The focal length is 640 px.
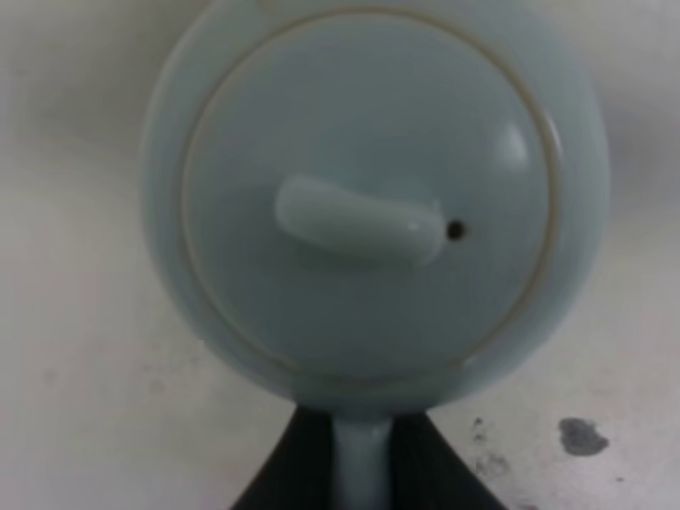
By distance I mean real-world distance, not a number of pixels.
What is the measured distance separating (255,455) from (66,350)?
6.0cm

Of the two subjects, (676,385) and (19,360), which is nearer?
(676,385)

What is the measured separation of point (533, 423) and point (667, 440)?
32mm

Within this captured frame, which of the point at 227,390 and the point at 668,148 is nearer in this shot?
the point at 668,148

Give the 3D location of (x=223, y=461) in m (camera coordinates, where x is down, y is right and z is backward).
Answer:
(0.058, -0.032, -0.179)

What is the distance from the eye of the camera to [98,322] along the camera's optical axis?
177mm

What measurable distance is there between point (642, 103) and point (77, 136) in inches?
5.40

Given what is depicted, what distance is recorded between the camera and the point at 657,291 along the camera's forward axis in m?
0.154

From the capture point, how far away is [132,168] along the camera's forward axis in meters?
0.167

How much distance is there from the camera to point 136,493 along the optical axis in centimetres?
18.5

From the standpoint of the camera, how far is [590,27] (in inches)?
5.70

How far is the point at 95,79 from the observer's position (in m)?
0.164

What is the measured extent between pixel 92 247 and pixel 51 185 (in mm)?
19

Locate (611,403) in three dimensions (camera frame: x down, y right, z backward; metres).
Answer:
(0.037, 0.067, -0.161)

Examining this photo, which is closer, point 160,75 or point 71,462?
point 160,75

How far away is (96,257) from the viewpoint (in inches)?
6.83

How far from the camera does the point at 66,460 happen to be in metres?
0.186
